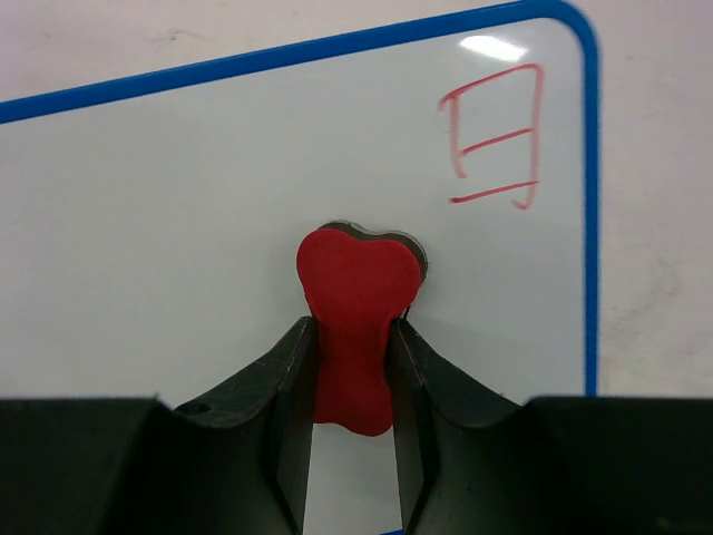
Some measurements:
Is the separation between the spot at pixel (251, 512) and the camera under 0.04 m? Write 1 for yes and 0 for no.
0
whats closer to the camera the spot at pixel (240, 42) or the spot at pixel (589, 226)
The spot at pixel (589, 226).
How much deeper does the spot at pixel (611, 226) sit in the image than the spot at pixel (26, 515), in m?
0.243 m.
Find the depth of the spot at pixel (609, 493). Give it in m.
0.029 m.
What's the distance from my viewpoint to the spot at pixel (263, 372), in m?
0.094 m.
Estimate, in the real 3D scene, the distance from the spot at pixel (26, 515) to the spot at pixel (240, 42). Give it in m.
0.349 m.
